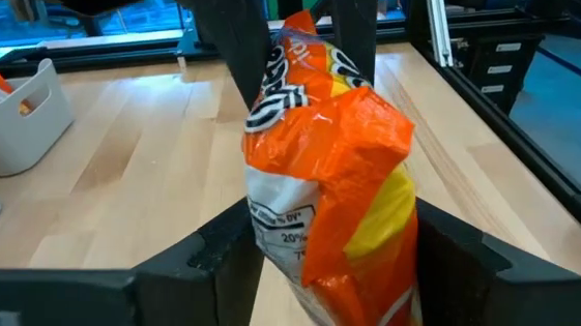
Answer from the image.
Homework: in the wrist camera image, how far above or below the gripper axis is the orange Maruchan chicken packet at 328,136?
A. 1.3 inches down
B. 1.3 inches up
B.
